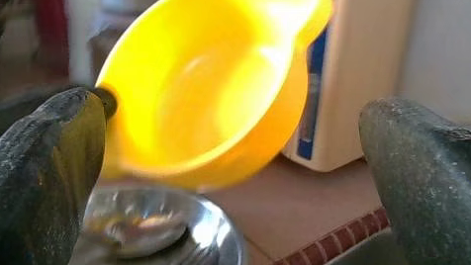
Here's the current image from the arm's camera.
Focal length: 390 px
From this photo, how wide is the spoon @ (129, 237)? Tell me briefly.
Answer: It measures about 32 mm.
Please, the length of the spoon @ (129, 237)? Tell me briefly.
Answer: I make the spoon @ (129, 237) about 76 mm.
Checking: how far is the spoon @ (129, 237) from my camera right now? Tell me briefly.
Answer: Roughly 314 mm.
